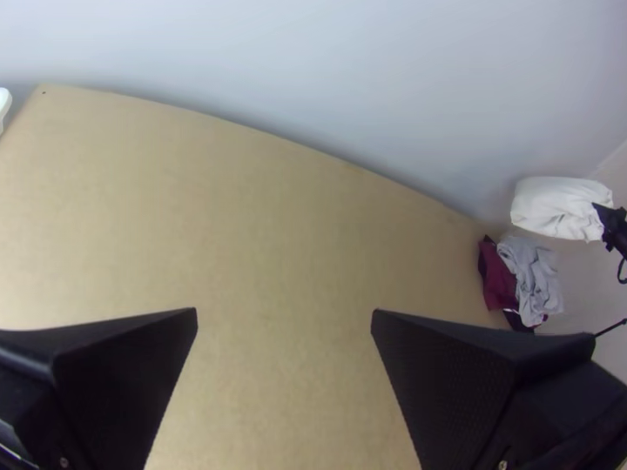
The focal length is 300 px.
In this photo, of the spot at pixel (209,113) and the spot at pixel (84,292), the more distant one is the spot at pixel (209,113).
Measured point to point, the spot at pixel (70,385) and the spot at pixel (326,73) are 58.5 centimetres apart.
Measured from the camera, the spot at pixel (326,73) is 51.1 centimetres away.
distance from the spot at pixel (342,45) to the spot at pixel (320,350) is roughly 49.5 centimetres
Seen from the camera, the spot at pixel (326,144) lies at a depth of 66.9 centimetres.
